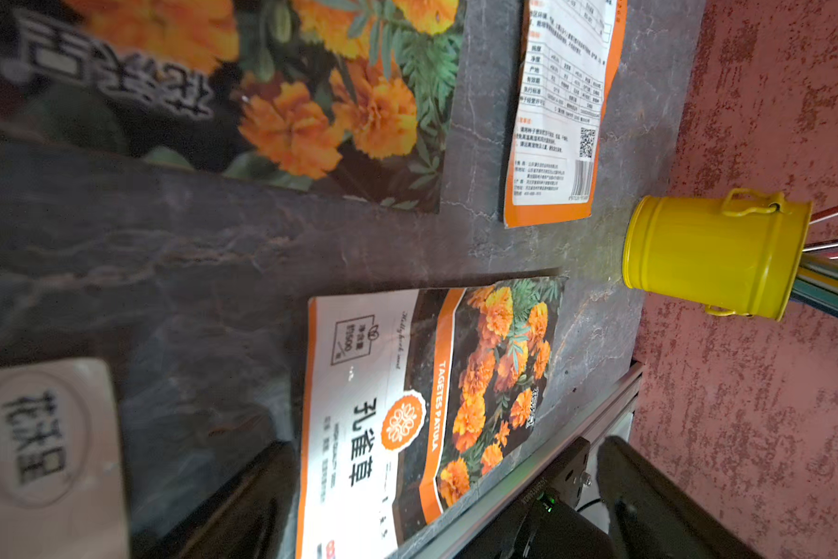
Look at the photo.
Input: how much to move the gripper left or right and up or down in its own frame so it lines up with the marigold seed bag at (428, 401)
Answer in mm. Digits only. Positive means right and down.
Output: -8, 28
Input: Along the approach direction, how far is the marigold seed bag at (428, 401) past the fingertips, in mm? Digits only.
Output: 45
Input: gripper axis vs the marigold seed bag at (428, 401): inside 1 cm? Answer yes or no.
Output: no
